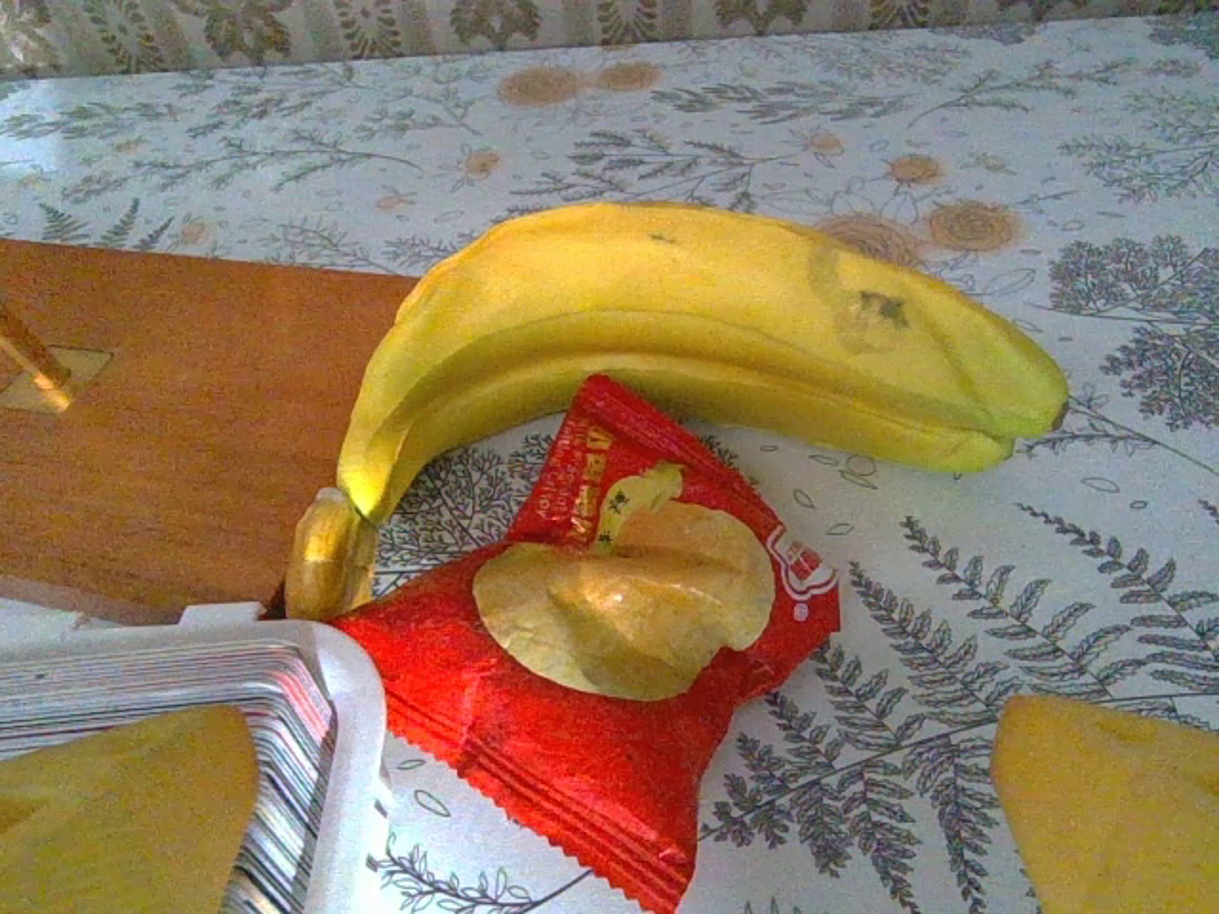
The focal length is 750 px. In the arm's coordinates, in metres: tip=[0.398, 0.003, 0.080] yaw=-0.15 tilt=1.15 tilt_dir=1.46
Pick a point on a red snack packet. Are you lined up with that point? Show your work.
Red snack packet: pixel (610, 707)
Where the gripper would land, going straight down: (640, 816)
Offset right in the image ≈ -0.005 m
Offset up in the image ≈ 0.017 m
Image right, in the arm's axes = (cos(yaw), sin(yaw)) = (cos(-0.15), sin(-0.15)) = (0.989, -0.149)
Image up, in the arm's axes = (-sin(yaw), cos(yaw)) = (0.149, 0.989)
Move = offset right × image right + offset up × image up = -0.005 × (0.989, -0.149) + 0.017 × (0.149, 0.989) = (-0.002, 0.018) m
Target = tip + move = (0.398, 0.003) + (-0.002, 0.018) = (0.396, 0.021) m
Distance to move = √((-0.002)² + 0.018²) = 0.018 m
Lined up (within 0.02 m)? 0.018 < 0.02, so yes
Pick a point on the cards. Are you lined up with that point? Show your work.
Cards: pixel (181, 688)
Where the gripper would land, going straight down: (640, 816)
Offset right in the image ≈ -0.067 m
Offset up in the image ≈ 0.012 m
Image right, in the arm's axes = (cos(yaw), sin(yaw)) = (cos(-0.15), sin(-0.15)) = (0.989, -0.149)
Image up, in the arm's axes = (-sin(yaw), cos(yaw)) = (0.149, 0.989)
Move = offset right × image right + offset up × image up = -0.067 × (0.989, -0.149) + 0.012 × (0.149, 0.989) = (-0.064, 0.022) m
Target = tip + move = (0.398, 0.003) + (-0.064, 0.022) = (0.334, 0.025) m
Distance to move = √((-0.064)² + 0.022²) = 0.068 m
Lined up (within 0.02 m)? 0.068 ≥ 0.02, so no
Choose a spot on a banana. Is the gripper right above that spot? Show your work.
Banana: pixel (705, 334)
Where the gripper would land, going straight down: (640, 816)
Offset right in the image ≈ 0.018 m
Offset up in the image ≈ 0.095 m
Image right, in the arm's axes = (cos(yaw), sin(yaw)) = (cos(-0.15), sin(-0.15)) = (0.989, -0.149)
Image up, in the arm's axes = (-sin(yaw), cos(yaw)) = (0.149, 0.989)
Move = offset right × image right + offset up × image up = 0.018 × (0.989, -0.149) + 0.095 × (0.149, 0.989) = (0.032, 0.091) m
Target = tip + move = (0.398, 0.003) + (0.032, 0.091) = (0.430, 0.094) m
Distance to move = √(0.032² + 0.091²) = 0.096 m
Lined up (within 0.02 m)? 0.096 ≥ 0.02, so no
